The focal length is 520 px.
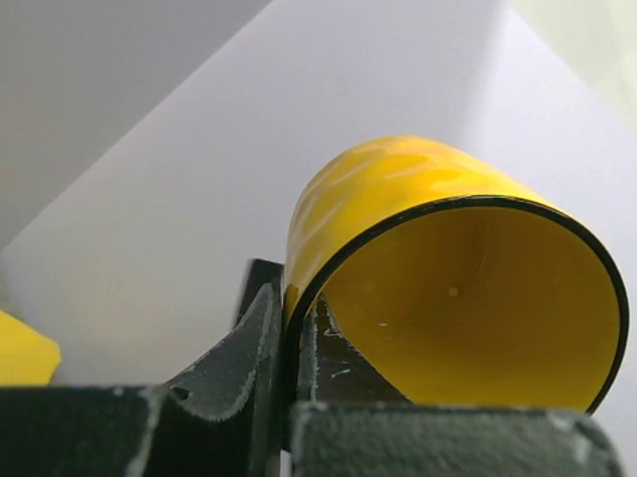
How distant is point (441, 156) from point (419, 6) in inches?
28.65

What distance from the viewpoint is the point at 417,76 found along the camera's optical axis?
2.539ft

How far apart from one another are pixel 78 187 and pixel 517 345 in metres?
0.838

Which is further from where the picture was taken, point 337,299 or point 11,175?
point 11,175

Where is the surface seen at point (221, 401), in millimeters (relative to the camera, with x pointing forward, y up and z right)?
(72, -22, -13)

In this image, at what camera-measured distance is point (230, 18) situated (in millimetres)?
797

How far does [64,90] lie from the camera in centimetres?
69.8

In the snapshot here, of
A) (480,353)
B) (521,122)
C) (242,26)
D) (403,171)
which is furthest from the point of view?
(242,26)

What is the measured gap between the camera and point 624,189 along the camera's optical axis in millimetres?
713

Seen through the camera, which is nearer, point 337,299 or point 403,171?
point 403,171

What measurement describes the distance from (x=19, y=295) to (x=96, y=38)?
17.72 inches

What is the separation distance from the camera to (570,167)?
2.374 ft

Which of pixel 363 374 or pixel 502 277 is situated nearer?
pixel 363 374

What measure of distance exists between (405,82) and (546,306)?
0.667 meters

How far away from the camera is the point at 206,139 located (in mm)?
823

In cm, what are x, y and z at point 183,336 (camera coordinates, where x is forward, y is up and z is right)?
(78.6, -14.7, -20.3)

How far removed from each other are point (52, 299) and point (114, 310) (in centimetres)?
11.4

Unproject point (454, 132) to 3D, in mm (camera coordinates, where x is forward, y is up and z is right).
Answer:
(753, 152, 197)

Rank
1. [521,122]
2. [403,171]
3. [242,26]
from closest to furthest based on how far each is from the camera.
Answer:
[403,171], [521,122], [242,26]

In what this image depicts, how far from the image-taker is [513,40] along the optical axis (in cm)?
75.9

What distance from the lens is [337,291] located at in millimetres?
195

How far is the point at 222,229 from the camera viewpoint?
2.616 ft

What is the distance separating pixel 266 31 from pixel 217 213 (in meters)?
0.301
